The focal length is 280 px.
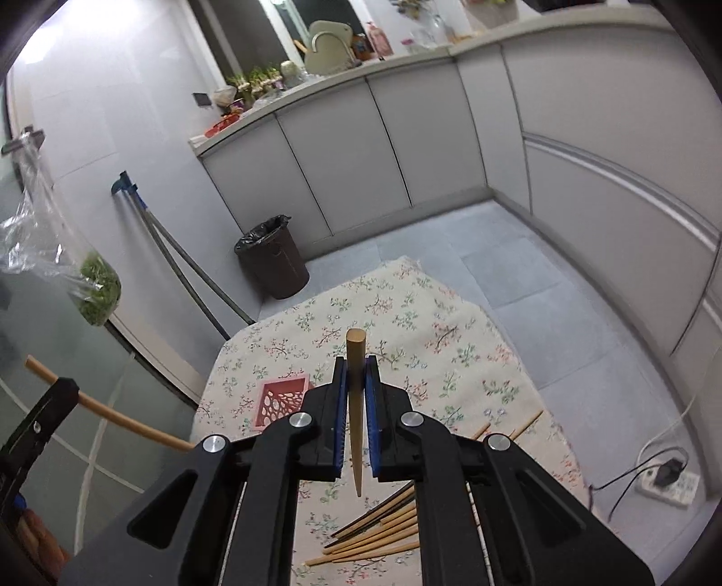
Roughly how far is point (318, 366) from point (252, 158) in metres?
1.014

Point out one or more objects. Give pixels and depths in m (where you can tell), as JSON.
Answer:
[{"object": "pink perforated holder", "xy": [282, 401], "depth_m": 0.366}, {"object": "power strip", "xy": [674, 488]}]

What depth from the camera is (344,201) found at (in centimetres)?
122.1

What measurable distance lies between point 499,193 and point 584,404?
3.319ft

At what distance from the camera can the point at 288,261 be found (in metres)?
1.152

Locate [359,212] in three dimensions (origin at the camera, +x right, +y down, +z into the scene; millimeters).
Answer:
(15, -399, 1262)

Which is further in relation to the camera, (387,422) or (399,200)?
(399,200)

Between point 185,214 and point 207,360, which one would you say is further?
point 185,214

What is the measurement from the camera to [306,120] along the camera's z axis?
971 millimetres

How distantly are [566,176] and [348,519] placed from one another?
92.8cm

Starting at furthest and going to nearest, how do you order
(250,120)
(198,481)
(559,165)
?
(250,120) > (559,165) > (198,481)

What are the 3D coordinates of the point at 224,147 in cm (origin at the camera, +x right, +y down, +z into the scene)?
(-58.7, -67.2, 100.1)

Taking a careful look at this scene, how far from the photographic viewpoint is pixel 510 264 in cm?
86.4

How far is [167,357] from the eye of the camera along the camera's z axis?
0.511 metres

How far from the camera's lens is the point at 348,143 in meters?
1.049

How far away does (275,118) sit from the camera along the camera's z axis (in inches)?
37.52

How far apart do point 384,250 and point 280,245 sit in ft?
1.501

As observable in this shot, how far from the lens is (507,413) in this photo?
29.6 cm
